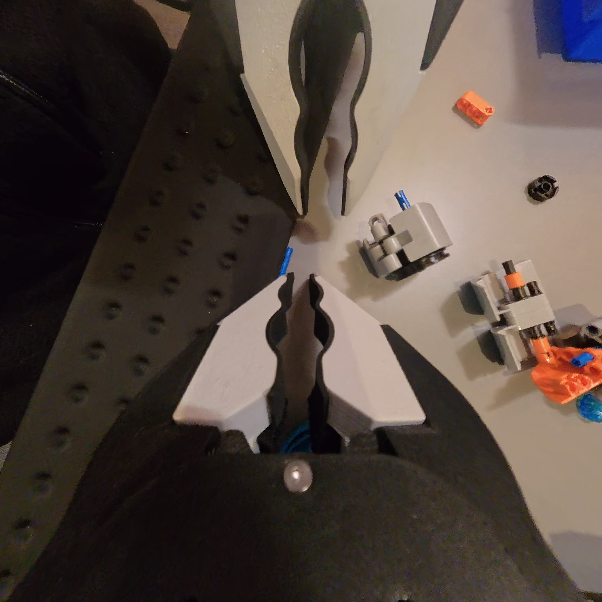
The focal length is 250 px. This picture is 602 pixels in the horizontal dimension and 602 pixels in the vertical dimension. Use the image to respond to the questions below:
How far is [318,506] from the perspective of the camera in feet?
0.15

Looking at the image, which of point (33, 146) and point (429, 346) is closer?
point (33, 146)

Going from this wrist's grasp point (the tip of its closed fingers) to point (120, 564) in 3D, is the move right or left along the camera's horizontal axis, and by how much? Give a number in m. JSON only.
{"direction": "left", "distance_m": 0.028}

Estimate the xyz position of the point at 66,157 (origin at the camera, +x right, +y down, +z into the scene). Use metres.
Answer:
(-0.118, -0.073, 0.127)

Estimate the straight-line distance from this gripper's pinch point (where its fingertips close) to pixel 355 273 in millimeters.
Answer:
34

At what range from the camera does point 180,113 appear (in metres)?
0.14

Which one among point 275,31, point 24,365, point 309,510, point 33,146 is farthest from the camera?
point 24,365

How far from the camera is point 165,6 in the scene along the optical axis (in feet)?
1.21

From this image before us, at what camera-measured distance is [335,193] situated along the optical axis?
163 millimetres

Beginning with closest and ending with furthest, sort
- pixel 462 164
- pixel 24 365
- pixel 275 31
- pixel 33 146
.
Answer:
pixel 275 31 → pixel 33 146 → pixel 24 365 → pixel 462 164

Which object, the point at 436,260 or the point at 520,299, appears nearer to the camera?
the point at 436,260

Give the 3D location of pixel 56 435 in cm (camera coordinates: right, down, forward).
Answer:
(-11.8, 6.5, 12.2)

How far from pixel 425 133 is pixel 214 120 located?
135mm

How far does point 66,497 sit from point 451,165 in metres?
0.28

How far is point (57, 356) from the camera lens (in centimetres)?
12.7

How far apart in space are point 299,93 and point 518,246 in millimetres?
160

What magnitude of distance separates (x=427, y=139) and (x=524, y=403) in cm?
17.7

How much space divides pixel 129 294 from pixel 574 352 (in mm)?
239

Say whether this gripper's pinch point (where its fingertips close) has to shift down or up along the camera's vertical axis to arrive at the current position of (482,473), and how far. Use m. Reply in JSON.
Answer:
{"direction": "down", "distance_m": 0.051}

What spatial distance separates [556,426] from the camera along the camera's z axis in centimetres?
15.0

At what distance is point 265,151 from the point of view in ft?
0.47

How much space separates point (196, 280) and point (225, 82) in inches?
4.63

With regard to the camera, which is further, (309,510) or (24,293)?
(24,293)

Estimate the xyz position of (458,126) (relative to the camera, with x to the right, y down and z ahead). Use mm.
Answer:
(106, -118, 170)

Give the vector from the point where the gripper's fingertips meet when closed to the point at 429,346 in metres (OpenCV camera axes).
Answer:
(0.078, 0.042, 0.001)

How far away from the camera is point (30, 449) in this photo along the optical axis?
0.398ft

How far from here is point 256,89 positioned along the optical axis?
0.10 meters
